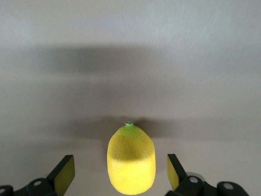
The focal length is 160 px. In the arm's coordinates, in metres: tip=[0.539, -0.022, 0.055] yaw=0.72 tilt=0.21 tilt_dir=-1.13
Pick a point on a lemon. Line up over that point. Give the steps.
Lemon: pixel (130, 159)
Where the gripper would land: (121, 151)
Gap right in the image ≈ 0.010 m
Gap up in the image ≈ -0.008 m
Image right, in the arm's axes = (cos(yaw), sin(yaw)) = (cos(0.72), sin(0.72)) = (0.752, 0.659)
Image up, in the arm's axes = (-sin(yaw), cos(yaw)) = (-0.659, 0.752)
Move = gap right * image right + gap up * image up = 0.010 * (0.752, 0.659) + (-0.008) * (-0.659, 0.752) = (0.013, 0.001) m
Target = tip + move = (0.539, -0.022) + (0.013, 0.001) = (0.552, -0.021) m
Distance to move = sqrt(0.013^2 + 0.001^2) = 0.013 m
Lined up before the move (within 0.02 m)? 0.013 < 0.02, so yes
